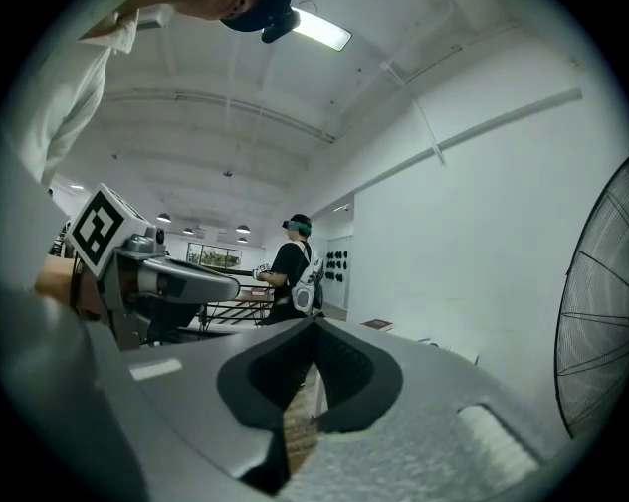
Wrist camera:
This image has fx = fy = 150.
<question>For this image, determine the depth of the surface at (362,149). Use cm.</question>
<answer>153.1</answer>
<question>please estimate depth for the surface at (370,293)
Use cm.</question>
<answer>129.6</answer>
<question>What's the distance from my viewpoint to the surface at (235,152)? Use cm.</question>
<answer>267.1</answer>
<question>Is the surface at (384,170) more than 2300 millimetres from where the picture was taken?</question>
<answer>nope</answer>
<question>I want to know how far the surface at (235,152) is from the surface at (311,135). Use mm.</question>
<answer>1799</answer>
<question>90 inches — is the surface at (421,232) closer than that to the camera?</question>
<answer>yep</answer>
